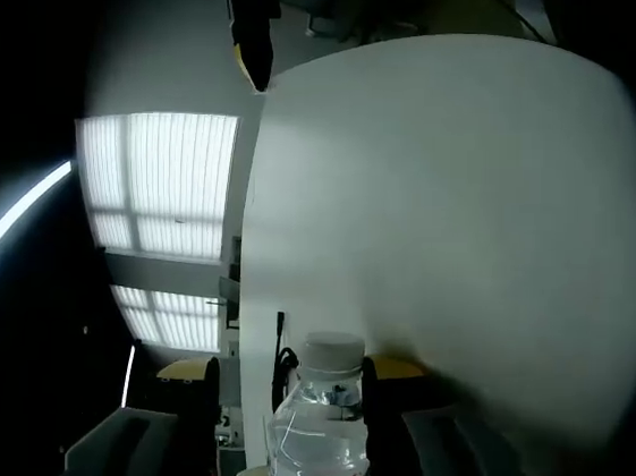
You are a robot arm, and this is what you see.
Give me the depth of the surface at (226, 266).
about 112.2 inches
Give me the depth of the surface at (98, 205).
about 73.3 inches
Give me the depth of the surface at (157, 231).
about 91.1 inches
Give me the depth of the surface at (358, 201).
about 6.5 inches
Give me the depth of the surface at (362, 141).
about 6.5 inches
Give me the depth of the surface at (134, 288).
about 109.9 inches
